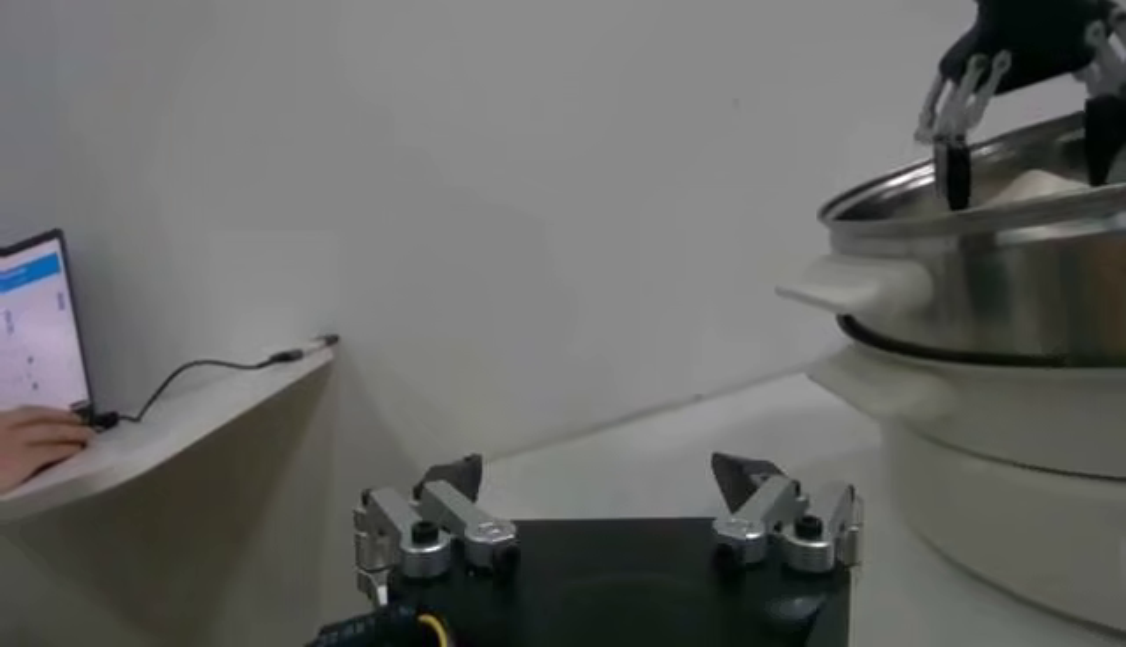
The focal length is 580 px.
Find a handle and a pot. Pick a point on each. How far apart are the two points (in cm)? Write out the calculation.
Handle: pixel (850, 283), depth ≈ 28.6 cm
Pot: pixel (991, 283), depth ≈ 24.3 cm
Offset across the image ≈ 4.0 cm
Depth offset = 28.6 - 24.3 = 4.3 cm
Straight-line distance = √(offset across the image² + depth offset²) = √(4.0² + 4.3²) = 5.9 cm
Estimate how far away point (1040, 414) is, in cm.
25.1
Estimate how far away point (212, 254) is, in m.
0.71
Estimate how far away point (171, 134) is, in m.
0.67
